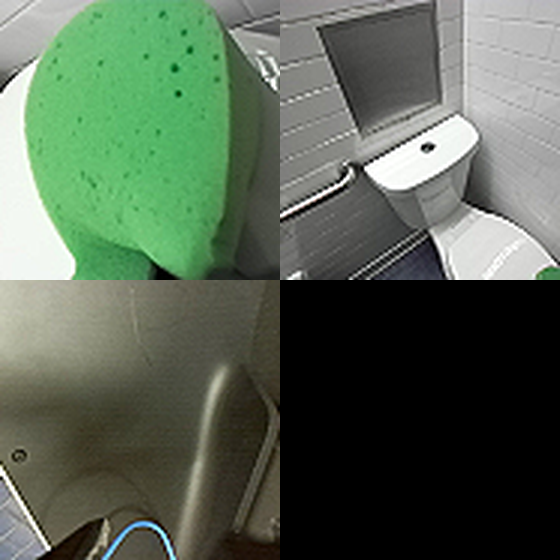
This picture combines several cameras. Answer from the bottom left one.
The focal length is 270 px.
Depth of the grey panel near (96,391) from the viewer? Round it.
8 in
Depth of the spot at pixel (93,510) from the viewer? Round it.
8 in
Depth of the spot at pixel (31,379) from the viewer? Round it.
7 in
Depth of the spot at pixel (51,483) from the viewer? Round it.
8 in
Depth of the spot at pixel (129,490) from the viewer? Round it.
8 in
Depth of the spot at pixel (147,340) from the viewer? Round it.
8 in
